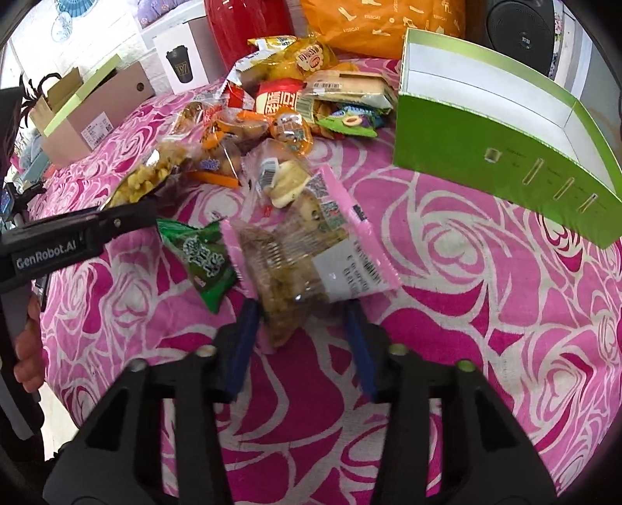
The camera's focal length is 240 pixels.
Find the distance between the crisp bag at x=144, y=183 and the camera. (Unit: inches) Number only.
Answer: 5.3
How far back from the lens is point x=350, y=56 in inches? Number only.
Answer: 11.1
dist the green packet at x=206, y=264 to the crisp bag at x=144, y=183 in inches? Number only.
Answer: 3.0
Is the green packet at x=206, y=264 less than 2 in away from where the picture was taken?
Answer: no
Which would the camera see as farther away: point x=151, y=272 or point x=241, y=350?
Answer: point x=151, y=272
